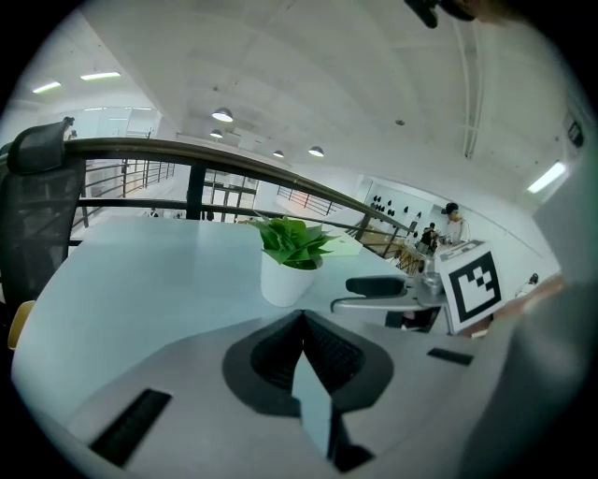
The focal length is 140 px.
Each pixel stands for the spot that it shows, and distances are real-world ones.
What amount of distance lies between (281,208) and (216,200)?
3.66 meters

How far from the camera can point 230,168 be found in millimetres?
494

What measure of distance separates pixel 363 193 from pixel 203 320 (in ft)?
20.61

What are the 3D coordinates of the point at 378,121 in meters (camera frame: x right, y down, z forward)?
(2.249, -3.324, 2.901)

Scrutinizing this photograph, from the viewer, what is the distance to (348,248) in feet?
1.93

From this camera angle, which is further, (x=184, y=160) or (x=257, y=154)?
(x=257, y=154)

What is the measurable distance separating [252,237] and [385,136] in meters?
5.24

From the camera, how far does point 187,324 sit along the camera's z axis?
0.15 meters

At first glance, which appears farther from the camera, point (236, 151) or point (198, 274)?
point (236, 151)

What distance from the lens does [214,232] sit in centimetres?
42.2

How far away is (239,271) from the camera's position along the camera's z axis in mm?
303

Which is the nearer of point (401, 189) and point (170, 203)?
point (170, 203)

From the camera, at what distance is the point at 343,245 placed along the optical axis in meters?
0.55

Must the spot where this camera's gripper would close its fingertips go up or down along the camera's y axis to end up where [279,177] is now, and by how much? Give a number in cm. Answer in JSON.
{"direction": "up", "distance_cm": 35.1}

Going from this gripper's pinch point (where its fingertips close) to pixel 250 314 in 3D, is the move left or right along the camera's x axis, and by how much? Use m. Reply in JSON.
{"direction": "left", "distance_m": 0.086}

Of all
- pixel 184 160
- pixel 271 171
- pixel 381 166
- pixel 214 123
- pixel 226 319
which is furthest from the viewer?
pixel 214 123

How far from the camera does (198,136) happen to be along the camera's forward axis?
14.676 feet

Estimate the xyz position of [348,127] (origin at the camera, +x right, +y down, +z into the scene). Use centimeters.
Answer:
(168.1, -371.6, 376.0)

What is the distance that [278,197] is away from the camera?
315.35 inches

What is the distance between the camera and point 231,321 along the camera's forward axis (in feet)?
0.62

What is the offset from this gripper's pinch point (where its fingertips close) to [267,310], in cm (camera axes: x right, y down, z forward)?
(-6.2, 7.1, 12.8)

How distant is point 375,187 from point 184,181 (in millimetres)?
8611

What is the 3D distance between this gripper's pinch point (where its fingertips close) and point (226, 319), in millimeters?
157

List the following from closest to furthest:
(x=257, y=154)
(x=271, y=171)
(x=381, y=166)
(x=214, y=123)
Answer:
(x=271, y=171) < (x=381, y=166) < (x=214, y=123) < (x=257, y=154)

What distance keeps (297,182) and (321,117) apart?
4.82 m

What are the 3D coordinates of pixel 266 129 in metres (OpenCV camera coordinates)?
(-1.352, -4.895, 5.202)

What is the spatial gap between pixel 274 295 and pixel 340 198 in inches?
33.86
